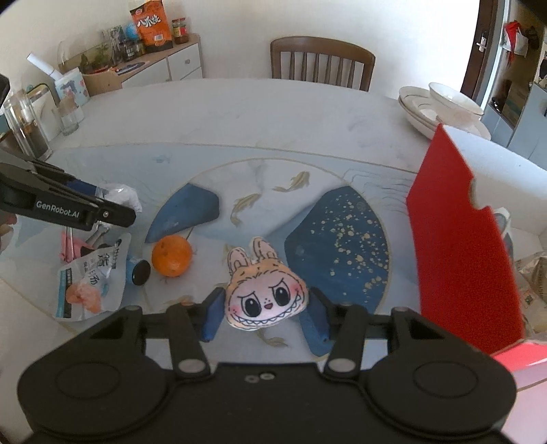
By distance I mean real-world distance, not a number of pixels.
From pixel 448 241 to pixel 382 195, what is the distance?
0.123 metres

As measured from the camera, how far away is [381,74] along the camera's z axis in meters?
0.917

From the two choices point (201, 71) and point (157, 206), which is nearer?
point (157, 206)

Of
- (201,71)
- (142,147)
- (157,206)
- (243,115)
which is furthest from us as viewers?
(201,71)

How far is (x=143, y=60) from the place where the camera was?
73.5 cm

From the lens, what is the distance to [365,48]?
84.1 centimetres

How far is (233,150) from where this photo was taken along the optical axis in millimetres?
332

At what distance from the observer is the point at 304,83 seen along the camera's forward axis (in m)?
0.495

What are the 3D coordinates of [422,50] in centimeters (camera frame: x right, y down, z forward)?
(68.4, -81.7, 75.2)

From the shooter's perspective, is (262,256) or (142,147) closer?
(262,256)

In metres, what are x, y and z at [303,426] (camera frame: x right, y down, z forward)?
(0.007, 0.037, 0.038)

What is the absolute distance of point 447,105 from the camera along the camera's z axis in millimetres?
301

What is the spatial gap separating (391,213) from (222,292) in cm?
21.2

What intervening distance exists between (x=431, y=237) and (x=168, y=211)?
270 millimetres

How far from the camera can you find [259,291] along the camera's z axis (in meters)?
0.132

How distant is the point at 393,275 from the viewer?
213mm

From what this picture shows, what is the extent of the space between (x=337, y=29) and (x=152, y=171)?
1.041 metres

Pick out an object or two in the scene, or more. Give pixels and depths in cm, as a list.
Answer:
- red box (458, 239): 15.0 cm
- orange (171, 256): 19.7 cm
- wooden chair (323, 46): 83.8 cm
- snack packet (91, 280): 18.3 cm
